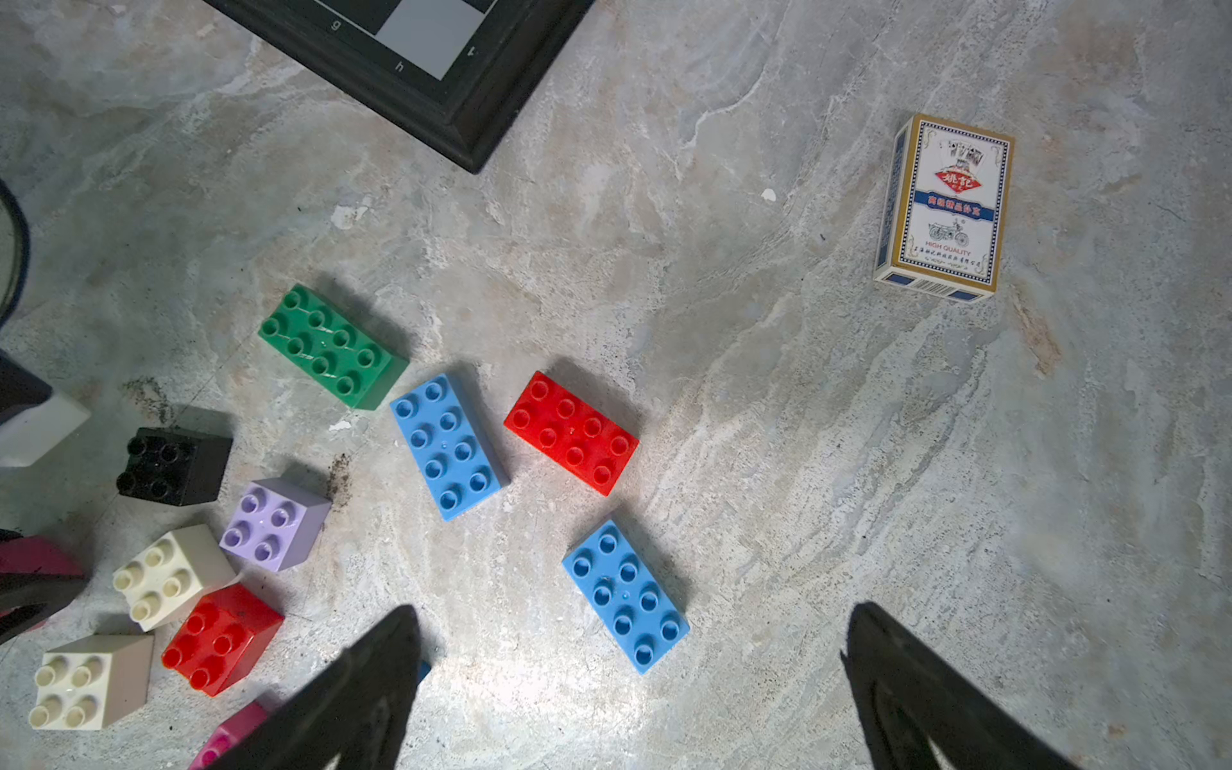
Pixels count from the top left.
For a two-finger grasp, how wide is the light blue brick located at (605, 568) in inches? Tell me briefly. About 1.2 inches.
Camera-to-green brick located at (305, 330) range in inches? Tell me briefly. It's about 8.7 inches away.
